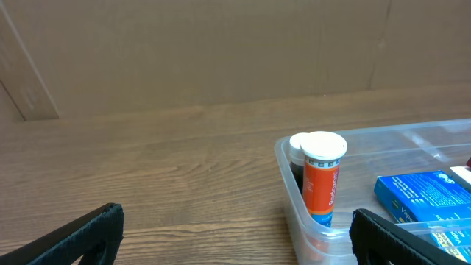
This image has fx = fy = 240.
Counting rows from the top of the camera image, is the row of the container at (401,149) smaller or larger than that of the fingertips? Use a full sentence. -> The row number is smaller for the container at (401,149).
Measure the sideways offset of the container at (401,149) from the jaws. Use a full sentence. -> The lateral offset of the container at (401,149) from the gripper fingertips is 19.4 centimetres to the right.
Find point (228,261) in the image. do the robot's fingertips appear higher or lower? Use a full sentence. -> In the image, the robot's fingertips appear higher than point (228,261).
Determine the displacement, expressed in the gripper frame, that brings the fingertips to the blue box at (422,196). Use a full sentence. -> The fingertips will meet the blue box at (422,196) after a gripper-frame move of 20.3 centimetres to the right, 10.3 centimetres down and 13.1 centimetres forward.
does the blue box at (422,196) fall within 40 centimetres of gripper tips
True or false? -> True.
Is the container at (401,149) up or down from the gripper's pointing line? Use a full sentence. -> In the gripper frame, pointing straight at the container at (401,149) requires the gripper to move down.
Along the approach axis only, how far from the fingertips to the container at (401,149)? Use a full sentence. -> The fingertips would draw level with the container at (401,149) after a forward move of 17.2 centimetres.
